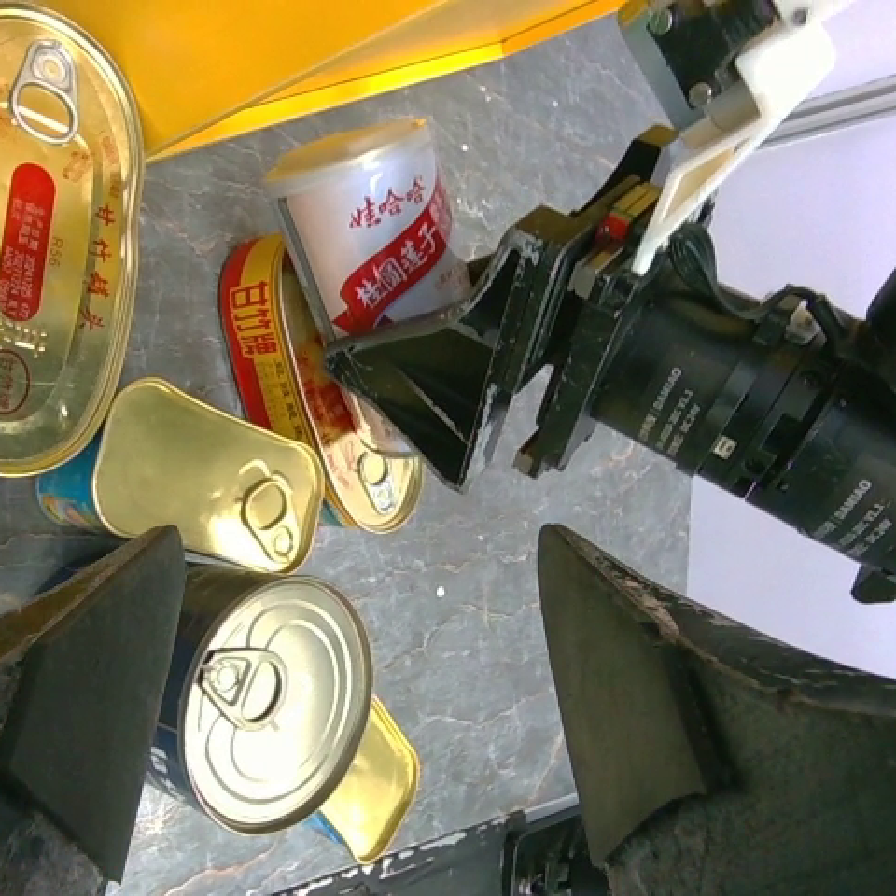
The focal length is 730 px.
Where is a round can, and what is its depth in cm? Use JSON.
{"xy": [267, 699], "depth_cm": 21.3}
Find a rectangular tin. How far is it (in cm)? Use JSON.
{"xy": [172, 462], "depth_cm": 25.4}
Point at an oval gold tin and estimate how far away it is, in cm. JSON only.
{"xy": [17, 213], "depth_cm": 22.4}
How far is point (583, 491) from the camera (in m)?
0.605
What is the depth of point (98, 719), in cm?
10.2
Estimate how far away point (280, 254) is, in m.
0.309
